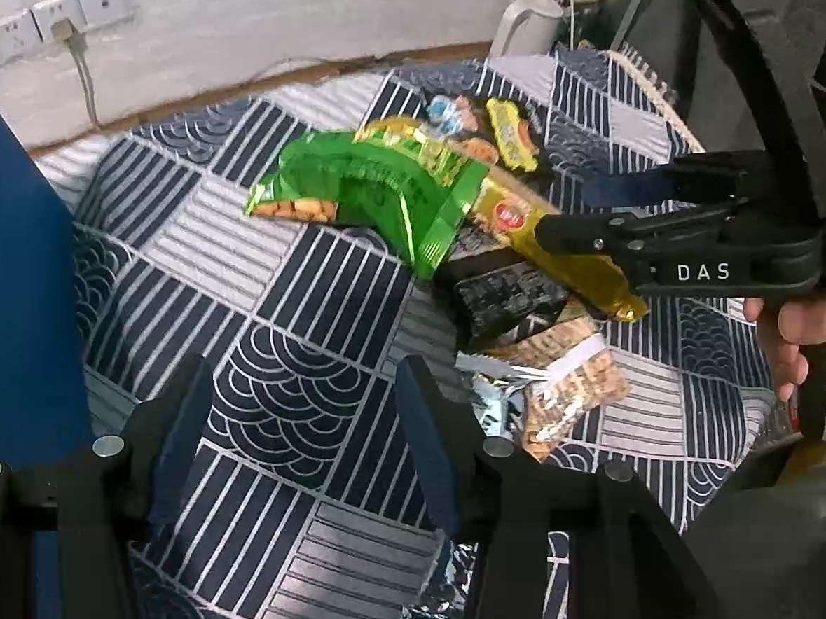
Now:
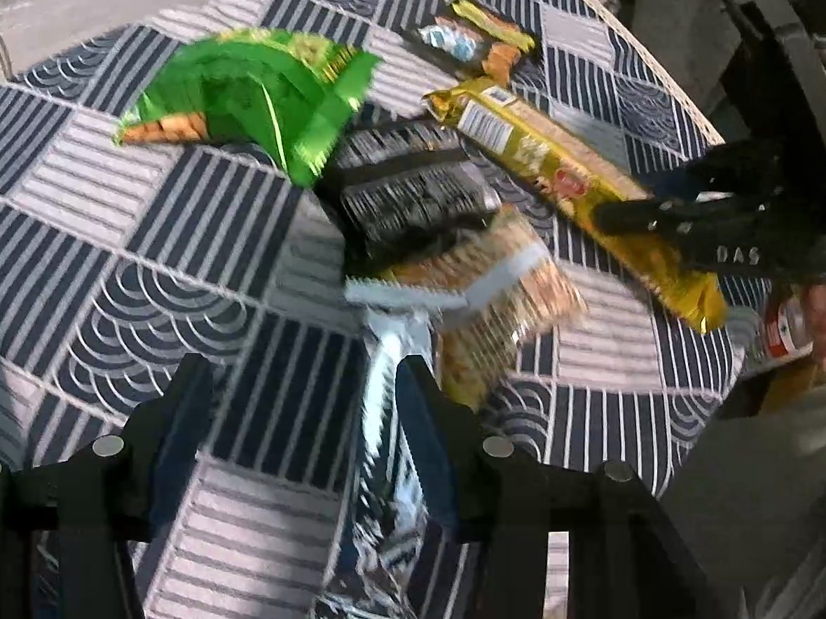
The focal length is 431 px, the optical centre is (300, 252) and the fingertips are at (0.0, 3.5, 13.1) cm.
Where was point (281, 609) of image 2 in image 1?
out of view
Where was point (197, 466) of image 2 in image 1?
[313, 502]
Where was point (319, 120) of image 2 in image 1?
[439, 221]
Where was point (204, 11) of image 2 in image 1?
[322, 93]
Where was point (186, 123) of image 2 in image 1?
[317, 208]
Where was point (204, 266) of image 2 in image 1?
[327, 335]
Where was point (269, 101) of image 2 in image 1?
[403, 204]
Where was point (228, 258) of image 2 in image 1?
[349, 330]
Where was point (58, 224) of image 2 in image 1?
[193, 284]
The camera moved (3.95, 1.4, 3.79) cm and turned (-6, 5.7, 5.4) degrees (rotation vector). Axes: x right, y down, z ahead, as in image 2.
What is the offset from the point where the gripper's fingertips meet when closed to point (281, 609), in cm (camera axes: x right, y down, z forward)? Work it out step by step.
Match in image 1: out of view, so can't triangulate
Depth by eye ≈ 12.6 cm
Right of the camera ≈ -0.8 cm
Down from the camera ≈ 14.1 cm
Offset = (right, down, depth) - fingertips = (-0.8, 14.1, 12.6) - (0.0, 3.5, 13.1) = (-0.8, 10.6, -0.5) cm
Between the fingers? no
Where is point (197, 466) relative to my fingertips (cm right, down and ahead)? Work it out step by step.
Match in image 1: (313, 502)
Lens distortion: too large to triangulate
Depth by eye ≈ 15.4 cm
Right of the camera ≈ -4.1 cm
Down from the camera ≈ 8.6 cm
Offset = (right, down, depth) - fingertips = (-4.1, 8.6, 15.4) - (0.0, 3.5, 13.1) = (-4.1, 5.1, 2.3) cm
Between the fingers? no
